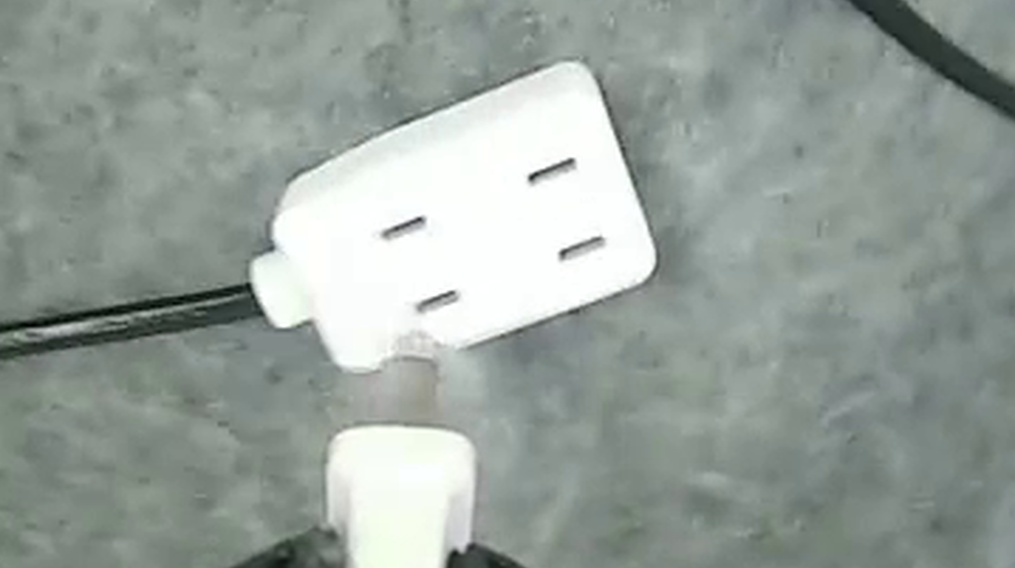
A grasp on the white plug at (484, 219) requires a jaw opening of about 3.2 centimetres.
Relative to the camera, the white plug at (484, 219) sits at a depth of 17.8 centimetres.
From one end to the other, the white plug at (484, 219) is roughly 5.6 centimetres.
